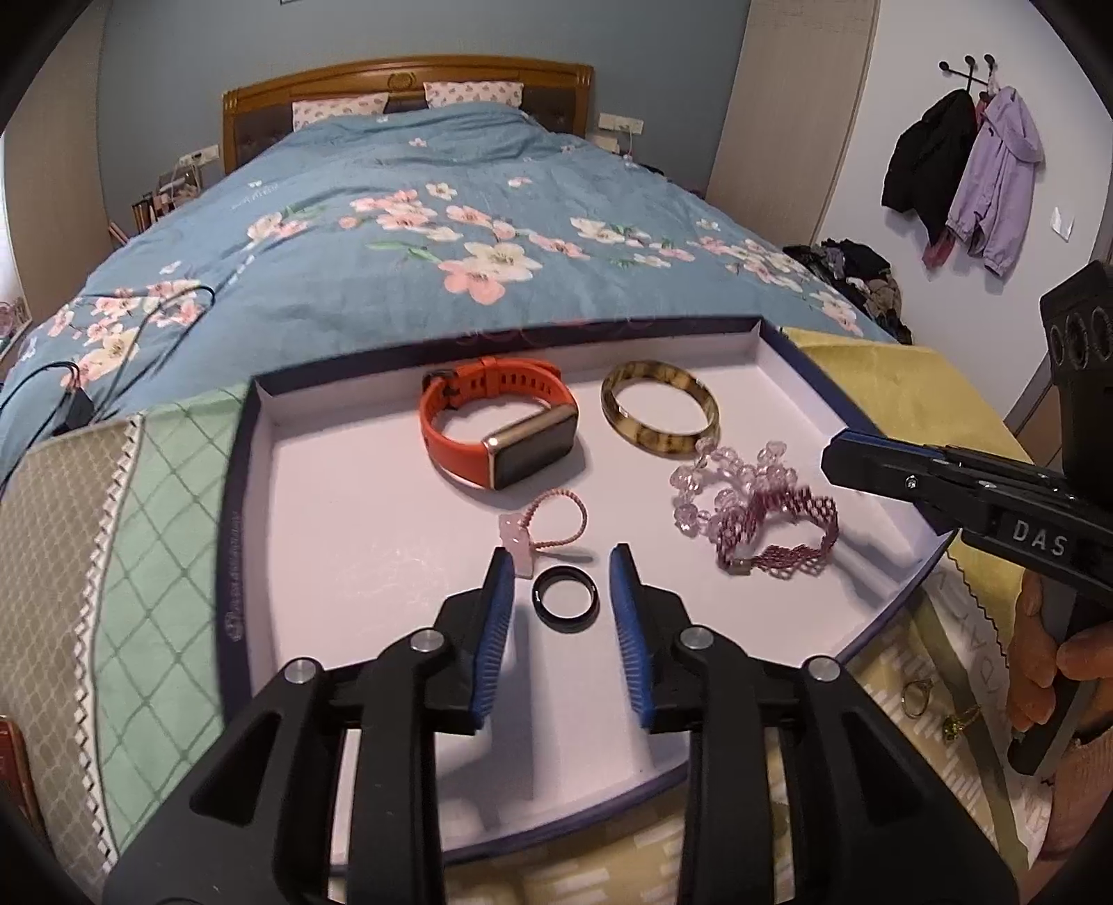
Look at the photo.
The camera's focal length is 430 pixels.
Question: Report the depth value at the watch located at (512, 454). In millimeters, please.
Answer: 157

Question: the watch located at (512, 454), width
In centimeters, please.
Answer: 6.2

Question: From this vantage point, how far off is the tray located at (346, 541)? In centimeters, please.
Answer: 14.2

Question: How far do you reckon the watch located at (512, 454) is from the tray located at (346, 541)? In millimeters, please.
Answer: 71

